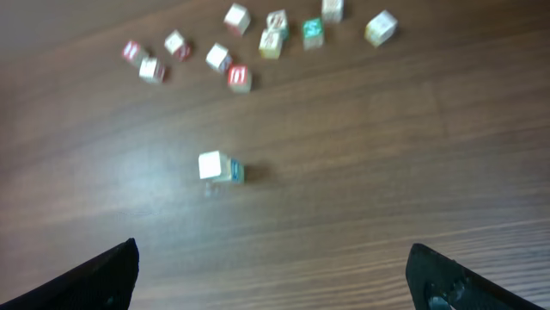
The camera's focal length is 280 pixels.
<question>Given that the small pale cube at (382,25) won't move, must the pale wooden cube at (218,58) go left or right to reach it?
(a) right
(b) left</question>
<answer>(a)</answer>
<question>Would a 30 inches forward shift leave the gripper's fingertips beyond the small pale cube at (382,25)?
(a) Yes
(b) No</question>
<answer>(a)</answer>
